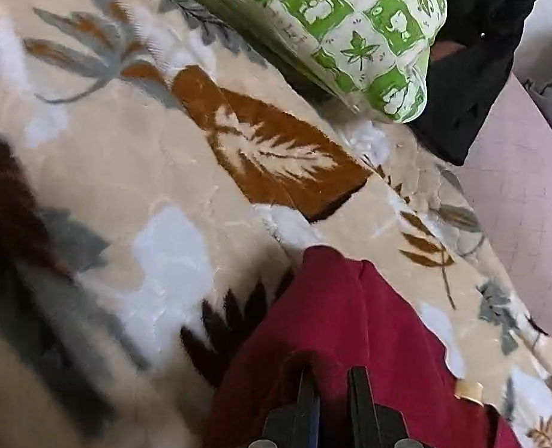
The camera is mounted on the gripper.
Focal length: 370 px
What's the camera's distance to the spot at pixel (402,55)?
25.4 cm
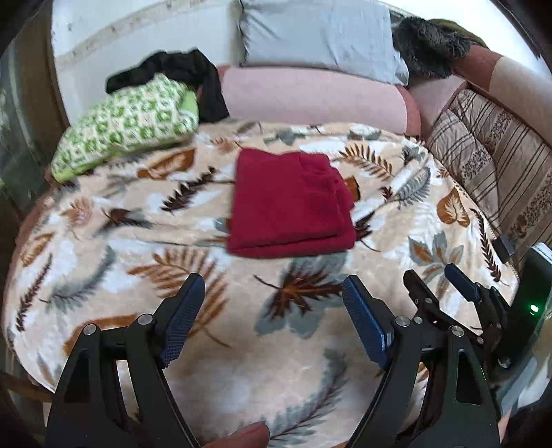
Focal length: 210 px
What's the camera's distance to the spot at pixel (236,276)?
29.9 cm
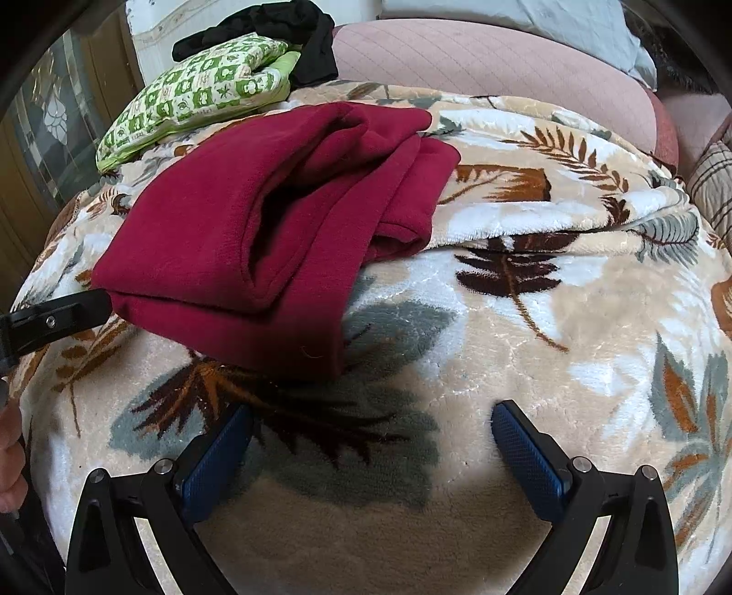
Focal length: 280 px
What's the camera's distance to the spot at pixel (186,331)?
10.3 cm
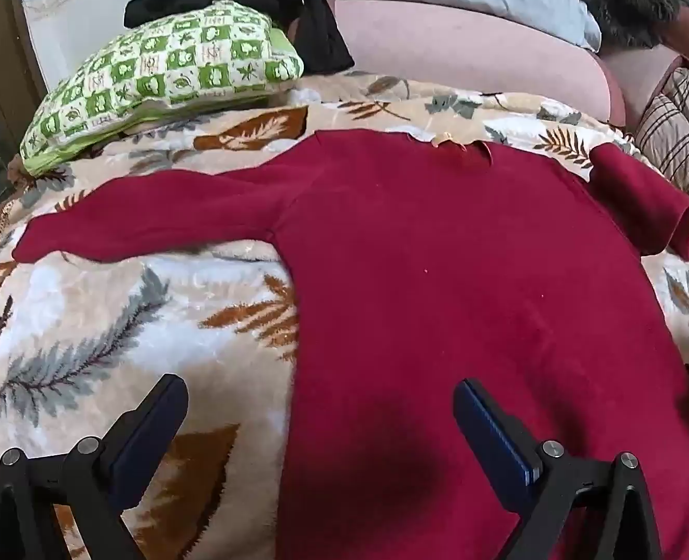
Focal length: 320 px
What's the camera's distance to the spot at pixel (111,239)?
24.5 cm
